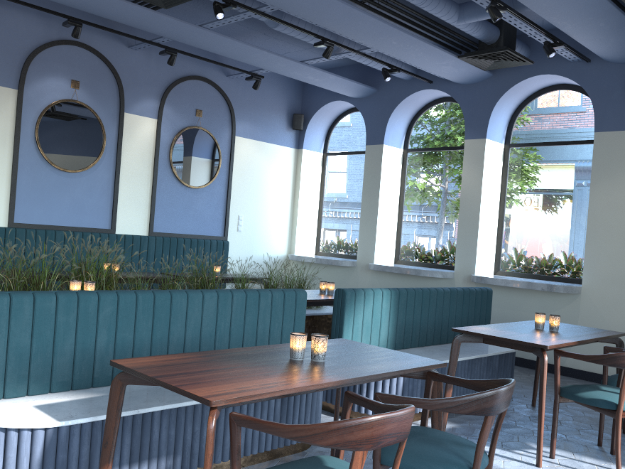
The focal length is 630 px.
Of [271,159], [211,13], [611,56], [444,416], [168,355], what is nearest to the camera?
[168,355]

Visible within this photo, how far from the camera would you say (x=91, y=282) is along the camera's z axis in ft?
14.6

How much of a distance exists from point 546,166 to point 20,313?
21.4 feet

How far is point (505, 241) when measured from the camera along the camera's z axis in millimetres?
8078

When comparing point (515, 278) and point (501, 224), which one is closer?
point (515, 278)

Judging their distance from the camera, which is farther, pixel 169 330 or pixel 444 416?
pixel 444 416

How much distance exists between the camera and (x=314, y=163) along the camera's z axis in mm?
10240

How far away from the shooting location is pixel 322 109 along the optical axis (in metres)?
9.84

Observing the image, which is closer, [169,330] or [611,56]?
[169,330]

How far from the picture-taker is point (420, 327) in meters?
5.34

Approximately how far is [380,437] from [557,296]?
18.7 ft

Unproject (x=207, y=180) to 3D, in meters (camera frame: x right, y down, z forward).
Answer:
(-1.48, -0.75, 8.85)

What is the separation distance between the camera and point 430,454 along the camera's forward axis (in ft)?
8.44

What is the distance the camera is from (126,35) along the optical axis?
7.28m

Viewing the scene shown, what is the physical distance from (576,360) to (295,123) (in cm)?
535

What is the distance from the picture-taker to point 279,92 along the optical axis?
975 cm

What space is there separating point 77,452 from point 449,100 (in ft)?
23.8

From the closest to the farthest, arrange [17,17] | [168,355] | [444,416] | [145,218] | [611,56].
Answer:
[168,355] → [444,416] → [611,56] → [17,17] → [145,218]

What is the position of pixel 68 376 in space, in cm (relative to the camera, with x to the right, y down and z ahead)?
(-122, 71, 313)

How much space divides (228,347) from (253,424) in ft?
6.08

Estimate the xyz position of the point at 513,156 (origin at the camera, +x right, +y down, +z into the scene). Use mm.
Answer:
(2561, -989, 8061)

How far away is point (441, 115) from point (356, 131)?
1538 mm

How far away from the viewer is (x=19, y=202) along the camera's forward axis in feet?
23.1
